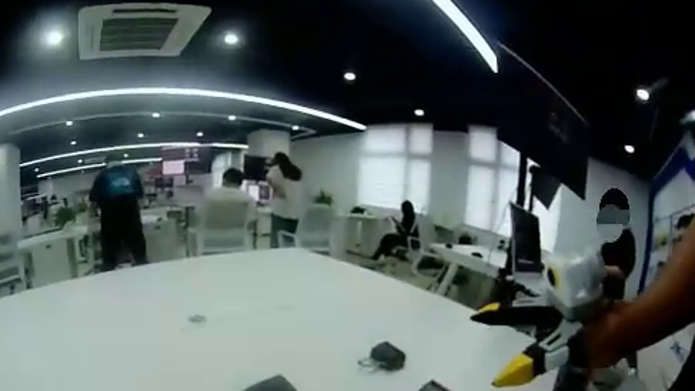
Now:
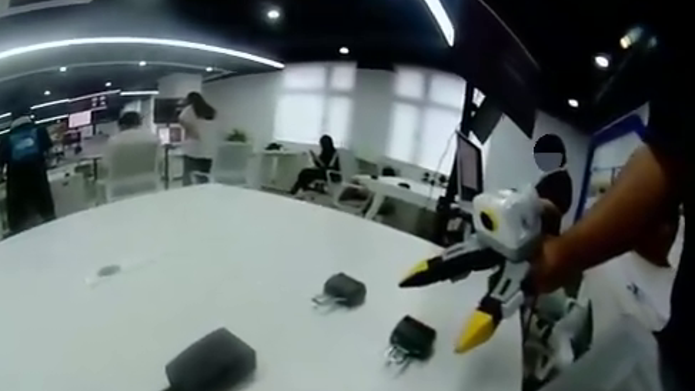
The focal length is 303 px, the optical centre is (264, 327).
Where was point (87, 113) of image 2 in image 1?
[180, 163]
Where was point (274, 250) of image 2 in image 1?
[338, 317]
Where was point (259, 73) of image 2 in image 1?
[342, 134]
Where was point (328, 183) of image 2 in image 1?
[409, 249]
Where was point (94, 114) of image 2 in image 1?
[187, 165]
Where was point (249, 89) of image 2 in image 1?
[333, 150]
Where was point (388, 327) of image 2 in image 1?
[416, 389]
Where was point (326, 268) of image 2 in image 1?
[375, 337]
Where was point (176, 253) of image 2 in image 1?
[255, 311]
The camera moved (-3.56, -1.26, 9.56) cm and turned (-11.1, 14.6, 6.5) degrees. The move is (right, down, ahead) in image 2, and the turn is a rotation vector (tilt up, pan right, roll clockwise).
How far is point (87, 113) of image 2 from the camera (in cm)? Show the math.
Same point in image 1: (180, 163)
Lens distortion: too large to triangulate
Estimated depth ≈ 362.0 cm
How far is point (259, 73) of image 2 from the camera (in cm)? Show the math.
Same point in image 1: (342, 134)
Lens distortion: too large to triangulate
Estimated depth ≈ 419.3 cm
